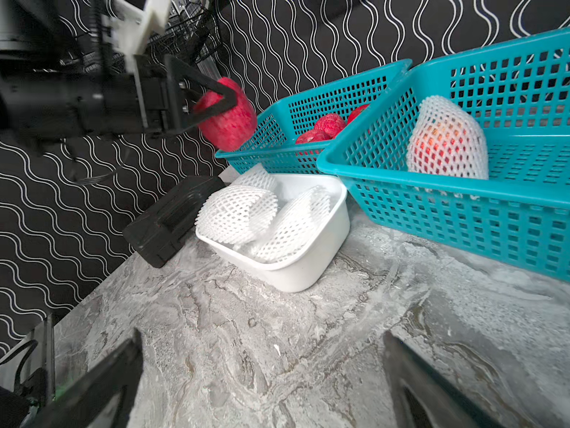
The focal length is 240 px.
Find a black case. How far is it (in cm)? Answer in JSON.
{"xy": [155, 232], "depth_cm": 49.7}
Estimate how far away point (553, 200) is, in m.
0.139
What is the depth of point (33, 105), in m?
0.230
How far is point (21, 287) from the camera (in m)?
0.551
